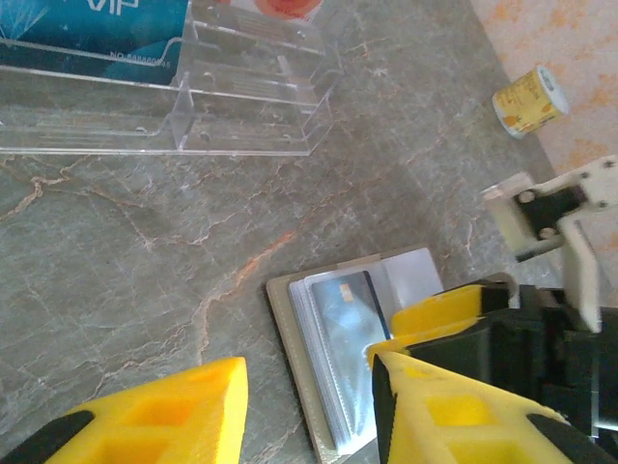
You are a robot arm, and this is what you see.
I'm aiming for the bright blue credit card seen at (x=98, y=33): left or right from here? Tell me briefly. My answer: left.
Along the tool's pointing axis, how far past the tip is the bright blue credit card seen at (x=98, y=33)? Tell me briefly. 11.2 centimetres forward.
